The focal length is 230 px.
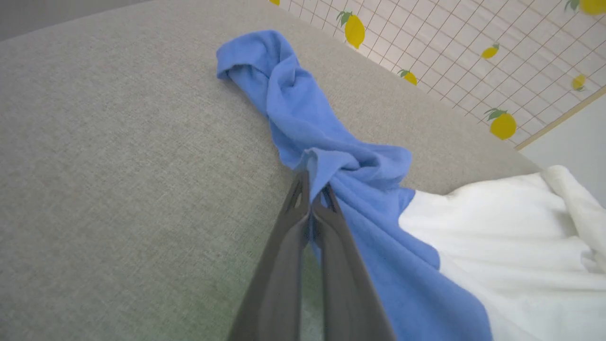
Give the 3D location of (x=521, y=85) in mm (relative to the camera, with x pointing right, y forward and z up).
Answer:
(654, 663, 225)

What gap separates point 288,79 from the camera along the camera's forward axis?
0.205 metres

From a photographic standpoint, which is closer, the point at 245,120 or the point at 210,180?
the point at 210,180

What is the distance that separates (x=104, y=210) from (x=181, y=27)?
0.221 metres

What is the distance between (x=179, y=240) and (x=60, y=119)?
129 millimetres

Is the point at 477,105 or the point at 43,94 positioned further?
the point at 477,105

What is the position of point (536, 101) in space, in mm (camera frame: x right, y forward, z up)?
(703, 666, 179)

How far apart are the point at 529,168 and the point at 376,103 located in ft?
0.777

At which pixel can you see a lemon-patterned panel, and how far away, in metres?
[473,57], 0.682 metres

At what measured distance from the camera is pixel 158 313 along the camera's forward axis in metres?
0.113

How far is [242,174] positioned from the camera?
168 millimetres

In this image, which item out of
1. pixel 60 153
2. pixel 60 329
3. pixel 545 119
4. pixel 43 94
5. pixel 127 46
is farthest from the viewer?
pixel 545 119

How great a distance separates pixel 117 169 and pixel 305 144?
0.126 meters

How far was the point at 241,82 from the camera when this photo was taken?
0.205 meters

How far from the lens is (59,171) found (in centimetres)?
13.9

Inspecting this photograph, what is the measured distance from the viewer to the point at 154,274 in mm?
122

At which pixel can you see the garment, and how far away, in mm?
[369,189], 146 mm

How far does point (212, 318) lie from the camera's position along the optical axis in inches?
4.63

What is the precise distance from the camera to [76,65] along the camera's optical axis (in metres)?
0.191
